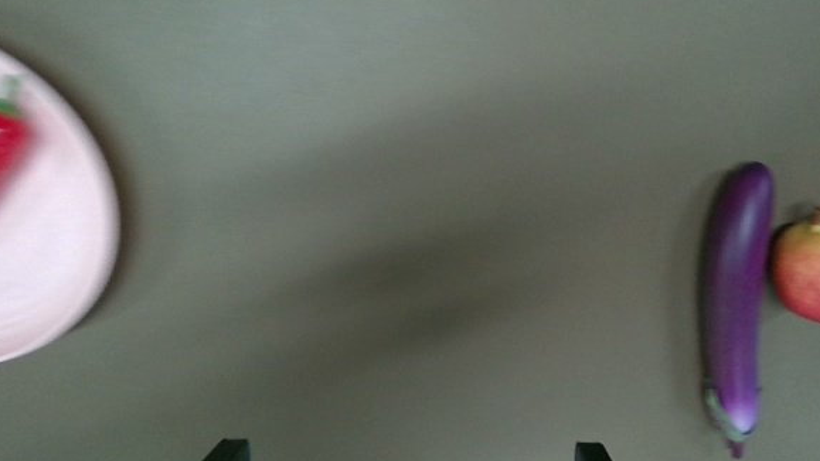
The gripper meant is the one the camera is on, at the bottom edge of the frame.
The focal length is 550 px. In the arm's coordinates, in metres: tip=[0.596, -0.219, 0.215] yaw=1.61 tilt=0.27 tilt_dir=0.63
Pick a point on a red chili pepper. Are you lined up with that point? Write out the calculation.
Red chili pepper: at (12, 136)
Going straight down, the gripper lands at: (382, 238)
Gap right in the picture ≈ -0.199 m
Gap up in the picture ≈ 0.080 m
Picture right, in the arm's axes = (cos(yaw), sin(yaw)) = (cos(1.61), sin(1.61)) = (-0.039, 0.999)
Picture up, in the arm's axes = (-sin(yaw), cos(yaw)) = (-0.999, -0.039)
Move = gap right · picture right + gap up · picture up = -0.199 · (-0.039, 0.999) + 0.080 · (-0.999, -0.039) = (-0.072, -0.202) m
New position = tip + move = (0.596, -0.219) + (-0.072, -0.202) = (0.524, -0.421) m
Length of the move = √((-0.072)² + (-0.202)²) = 0.214 m
Lined up (within 0.02 m)? 0.214 ≥ 0.02, so no
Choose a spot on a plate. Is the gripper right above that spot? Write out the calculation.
Plate: at (55, 218)
Going straight down, the gripper lands at: (382, 238)
Gap right in the picture ≈ -0.195 m
Gap up in the picture ≈ 0.030 m
Picture right, in the arm's axes = (cos(yaw), sin(yaw)) = (cos(1.61), sin(1.61)) = (-0.039, 0.999)
Picture up, in the arm's axes = (-sin(yaw), cos(yaw)) = (-0.999, -0.039)
Move = gap right · picture right + gap up · picture up = -0.195 · (-0.039, 0.999) + 0.030 · (-0.999, -0.039) = (-0.022, -0.196) m
New position = tip + move = (0.596, -0.219) + (-0.022, -0.196) = (0.574, -0.415) m
Length of the move = √((-0.022)² + (-0.196)²) = 0.197 m
Lined up (within 0.02 m)? 0.197 ≥ 0.02, so no
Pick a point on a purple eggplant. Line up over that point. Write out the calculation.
Purple eggplant: at (738, 232)
Going straight down, the gripper lands at: (382, 238)
Gap right in the picture ≈ 0.245 m
Gap up in the picture ≈ -0.004 m
Picture right, in the arm's axes = (cos(yaw), sin(yaw)) = (cos(1.61), sin(1.61)) = (-0.039, 0.999)
Picture up, in the arm's axes = (-sin(yaw), cos(yaw)) = (-0.999, -0.039)
Move = gap right · picture right + gap up · picture up = 0.245 · (-0.039, 0.999) + (-0.004) · (-0.999, -0.039) = (-0.006, 0.245) m
New position = tip + move = (0.596, -0.219) + (-0.006, 0.245) = (0.590, 0.026) m
Length of the move = √((-0.006)² + 0.245²) = 0.245 m
Lined up already (within 0.02 m)? 0.245 ≥ 0.02, so no
